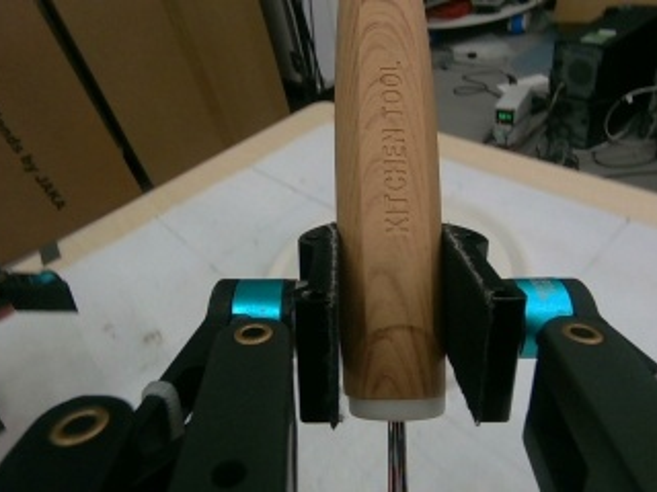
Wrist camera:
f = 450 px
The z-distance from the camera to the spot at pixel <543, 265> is 33.8 cm.
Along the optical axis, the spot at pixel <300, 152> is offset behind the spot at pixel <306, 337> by 50.5 cm.
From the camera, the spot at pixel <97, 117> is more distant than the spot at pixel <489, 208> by 138.3 cm.
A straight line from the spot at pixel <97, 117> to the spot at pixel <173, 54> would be 39.7 cm long.
